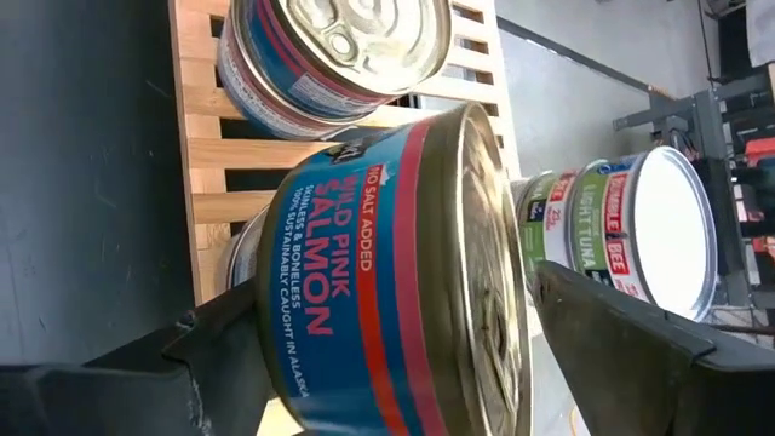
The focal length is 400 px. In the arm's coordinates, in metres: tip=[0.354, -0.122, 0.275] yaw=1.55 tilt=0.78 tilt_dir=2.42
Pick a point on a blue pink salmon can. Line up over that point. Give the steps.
Blue pink salmon can: at (362, 285)
Spot straight below the gripper: (222, 293)
Error right in the image ≈ -0.033 m, after correcting for the viewing angle (in raw pixels, the point is right of the landing spot)
Error up in the image ≈ -0.002 m
Image right, in the arm's axes = (cos(yaw), sin(yaw)) = (cos(1.55), sin(1.55)) = (0.021, 1.000)
Image up, in the arm's axes = (-sin(yaw), cos(yaw)) = (-1.000, 0.021)
Move = error right * image right + error up * image up = -0.033 * (0.021, 1.000) + (-0.002) * (-1.000, 0.021) = (0.001, -0.033) m
New position = tip + move = (0.354, -0.122) + (0.001, -0.033) = (0.355, -0.155) m
Distance to move = sqrt(0.001^2 + (-0.033)^2) = 0.033 m
Lined up to begin with (within 0.02 m)? 0.033 >= 0.02, so no
